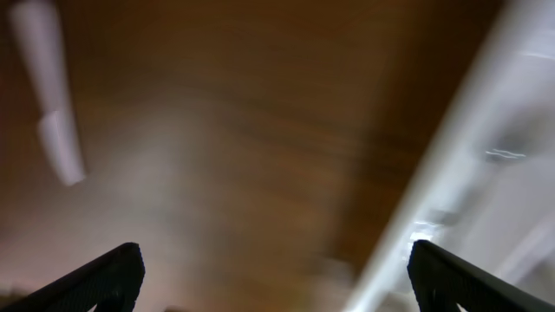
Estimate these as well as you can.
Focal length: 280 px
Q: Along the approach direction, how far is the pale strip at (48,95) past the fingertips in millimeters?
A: 188
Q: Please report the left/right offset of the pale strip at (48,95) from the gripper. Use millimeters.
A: 216 to the left
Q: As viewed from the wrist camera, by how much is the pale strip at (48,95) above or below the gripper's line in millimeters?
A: 9 up
